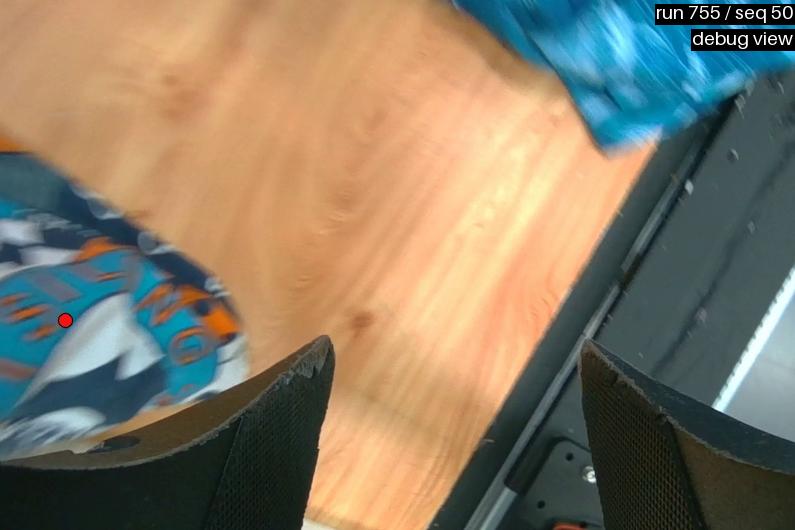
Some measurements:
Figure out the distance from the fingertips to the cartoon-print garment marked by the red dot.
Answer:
Around 0.161 m.
